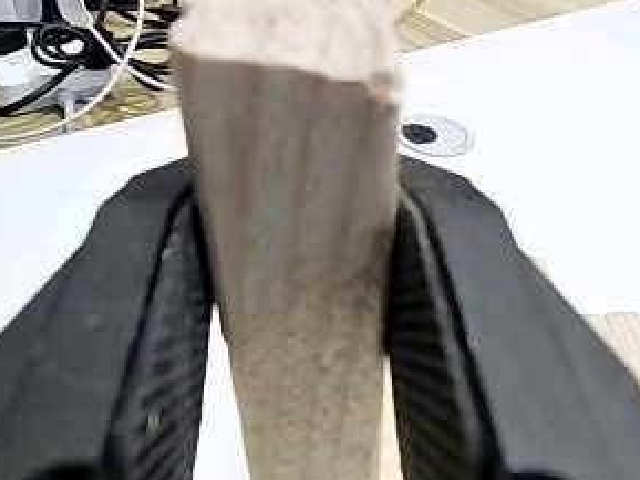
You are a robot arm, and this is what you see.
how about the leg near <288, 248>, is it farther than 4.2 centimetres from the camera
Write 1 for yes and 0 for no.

1

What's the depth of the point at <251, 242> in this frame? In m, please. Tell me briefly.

The z-distance from the camera to the point at <251, 242> is 0.078 metres.

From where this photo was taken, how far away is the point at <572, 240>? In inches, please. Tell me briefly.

In camera coordinates, the point at <572, 240> has a depth of 15.3 inches.

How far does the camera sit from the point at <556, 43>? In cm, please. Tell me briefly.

The point at <556, 43> has a depth from the camera of 58.3 centimetres.

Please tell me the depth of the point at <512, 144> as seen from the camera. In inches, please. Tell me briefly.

Looking through the camera, the point at <512, 144> is about 18.0 inches away.

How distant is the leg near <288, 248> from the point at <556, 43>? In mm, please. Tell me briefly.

The 3D distance between the point at <556, 43> and the leg near <288, 248> comes to 576 millimetres.

